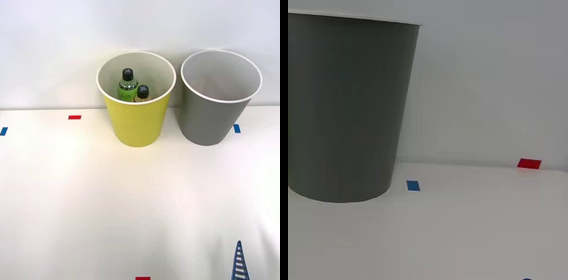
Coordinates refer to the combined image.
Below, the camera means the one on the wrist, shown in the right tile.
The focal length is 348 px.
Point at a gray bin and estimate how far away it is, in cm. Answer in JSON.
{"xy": [341, 103], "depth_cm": 40.3}
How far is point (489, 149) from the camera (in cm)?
65.4
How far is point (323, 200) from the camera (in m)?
0.469
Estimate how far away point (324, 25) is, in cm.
35.6
